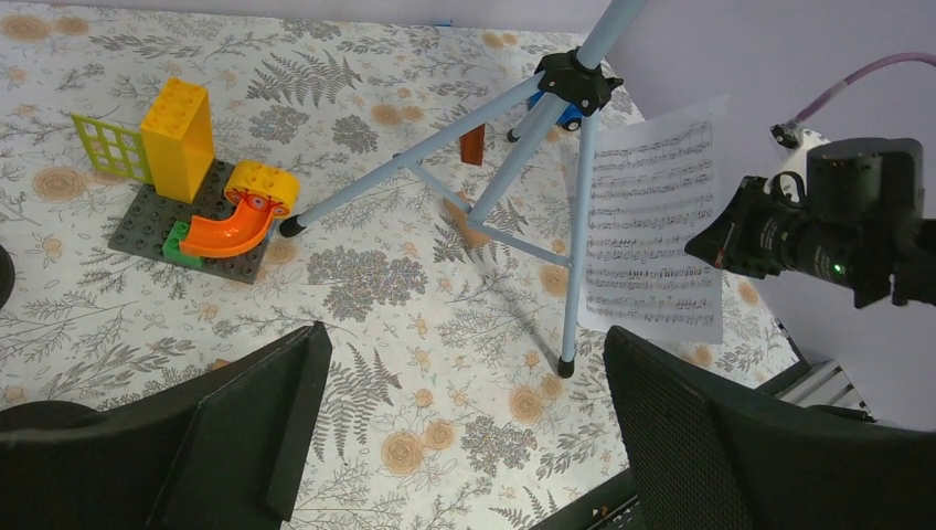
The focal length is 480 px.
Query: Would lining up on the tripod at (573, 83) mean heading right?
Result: Yes.
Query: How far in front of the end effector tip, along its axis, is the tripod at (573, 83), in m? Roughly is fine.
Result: 0.27 metres forward.
